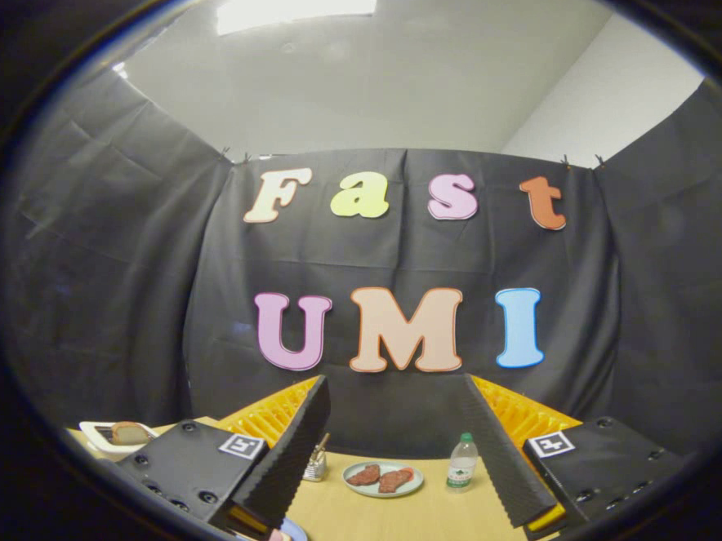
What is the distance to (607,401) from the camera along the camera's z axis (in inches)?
21.99

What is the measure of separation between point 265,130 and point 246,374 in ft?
8.112

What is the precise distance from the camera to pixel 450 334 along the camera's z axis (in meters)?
0.791

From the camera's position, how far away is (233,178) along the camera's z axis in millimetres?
1213

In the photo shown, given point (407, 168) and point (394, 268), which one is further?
point (407, 168)

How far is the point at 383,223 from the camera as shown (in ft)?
3.194

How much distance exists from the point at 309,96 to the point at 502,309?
2348 millimetres

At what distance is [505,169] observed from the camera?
3.209 feet

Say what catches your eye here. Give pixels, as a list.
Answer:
- bench (429, 517)

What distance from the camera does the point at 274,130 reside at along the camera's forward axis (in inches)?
86.62

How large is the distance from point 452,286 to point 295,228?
25.58 inches

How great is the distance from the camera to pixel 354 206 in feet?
3.374

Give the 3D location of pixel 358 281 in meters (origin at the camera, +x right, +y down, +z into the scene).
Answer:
(-0.011, 0.041, 0.915)

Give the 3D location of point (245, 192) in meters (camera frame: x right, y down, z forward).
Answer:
(-0.571, -0.428, 1.163)

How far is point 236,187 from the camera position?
46.52 inches

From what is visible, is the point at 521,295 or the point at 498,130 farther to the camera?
the point at 498,130

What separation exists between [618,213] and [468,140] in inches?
75.90

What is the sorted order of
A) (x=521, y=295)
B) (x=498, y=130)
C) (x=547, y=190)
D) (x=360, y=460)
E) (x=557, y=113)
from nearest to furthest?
1. (x=360, y=460)
2. (x=521, y=295)
3. (x=547, y=190)
4. (x=557, y=113)
5. (x=498, y=130)
